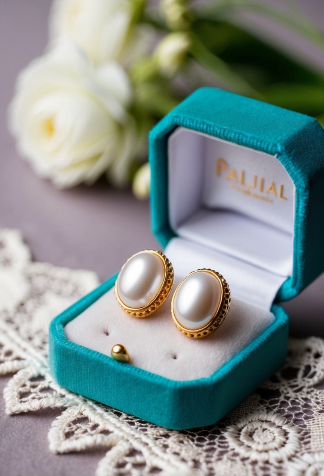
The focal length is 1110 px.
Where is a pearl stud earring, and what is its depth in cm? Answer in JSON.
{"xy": [200, 303], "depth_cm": 27.7}
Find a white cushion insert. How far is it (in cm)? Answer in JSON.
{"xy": [166, 337], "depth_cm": 28.5}
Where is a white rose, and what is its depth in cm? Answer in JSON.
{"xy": [74, 117], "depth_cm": 35.2}
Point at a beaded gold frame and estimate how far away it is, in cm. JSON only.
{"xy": [159, 294], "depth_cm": 28.6}
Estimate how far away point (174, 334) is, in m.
0.286
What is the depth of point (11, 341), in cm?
30.9
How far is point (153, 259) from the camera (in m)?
0.289
